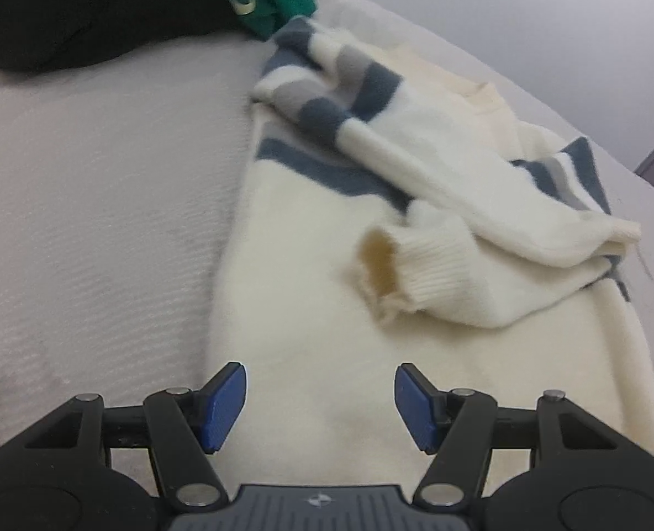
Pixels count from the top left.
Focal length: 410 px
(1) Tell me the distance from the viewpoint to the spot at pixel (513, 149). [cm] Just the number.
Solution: 55.1
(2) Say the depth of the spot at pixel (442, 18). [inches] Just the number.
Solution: 61.5
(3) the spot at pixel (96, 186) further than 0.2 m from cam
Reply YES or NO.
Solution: YES
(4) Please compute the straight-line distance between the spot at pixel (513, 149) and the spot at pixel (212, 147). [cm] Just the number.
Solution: 43.9
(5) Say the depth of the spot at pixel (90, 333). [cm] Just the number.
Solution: 19.8
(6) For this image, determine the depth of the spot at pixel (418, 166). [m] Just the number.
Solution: 0.325
